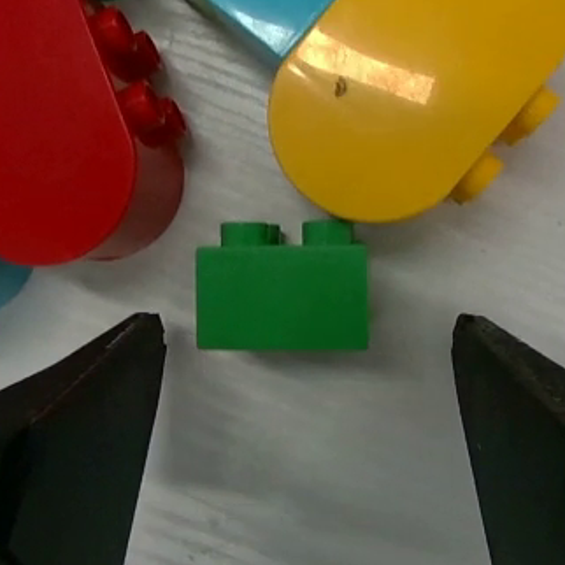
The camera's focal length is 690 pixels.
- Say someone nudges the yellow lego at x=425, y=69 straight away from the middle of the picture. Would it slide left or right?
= right
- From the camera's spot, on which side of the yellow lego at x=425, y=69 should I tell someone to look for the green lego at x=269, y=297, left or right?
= left
